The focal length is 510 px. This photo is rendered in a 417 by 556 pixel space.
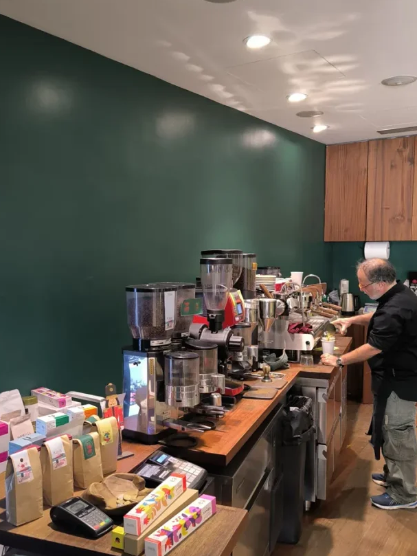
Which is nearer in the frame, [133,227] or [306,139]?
[133,227]

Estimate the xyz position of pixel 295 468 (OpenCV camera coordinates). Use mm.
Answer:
(492, 1071, 2892)

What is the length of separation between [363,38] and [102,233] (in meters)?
1.65

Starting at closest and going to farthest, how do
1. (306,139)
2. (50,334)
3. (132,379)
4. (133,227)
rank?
(132,379) → (50,334) → (133,227) → (306,139)

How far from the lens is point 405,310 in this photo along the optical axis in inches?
125

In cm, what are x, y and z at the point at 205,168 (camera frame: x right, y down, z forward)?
(-2, -78, 358)

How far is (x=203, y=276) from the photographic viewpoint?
270cm

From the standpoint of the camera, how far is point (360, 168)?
551 cm

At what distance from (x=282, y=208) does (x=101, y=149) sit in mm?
2427

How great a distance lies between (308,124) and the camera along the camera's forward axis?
14.9 ft

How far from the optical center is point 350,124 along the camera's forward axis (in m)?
4.59

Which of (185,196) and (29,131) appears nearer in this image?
(29,131)

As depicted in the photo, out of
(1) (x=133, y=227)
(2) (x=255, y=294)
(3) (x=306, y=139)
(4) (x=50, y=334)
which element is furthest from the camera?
(3) (x=306, y=139)

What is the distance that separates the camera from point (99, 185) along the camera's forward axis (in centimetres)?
266

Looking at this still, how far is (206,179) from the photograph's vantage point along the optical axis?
142 inches

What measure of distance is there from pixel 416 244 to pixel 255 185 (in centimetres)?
241

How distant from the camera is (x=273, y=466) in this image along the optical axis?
2.68m

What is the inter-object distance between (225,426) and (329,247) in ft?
13.7

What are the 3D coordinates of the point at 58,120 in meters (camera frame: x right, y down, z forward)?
(-0.72, -0.75, 2.39)

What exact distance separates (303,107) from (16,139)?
2.47m

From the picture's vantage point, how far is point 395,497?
3361 mm

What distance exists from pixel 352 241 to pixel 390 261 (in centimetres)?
48
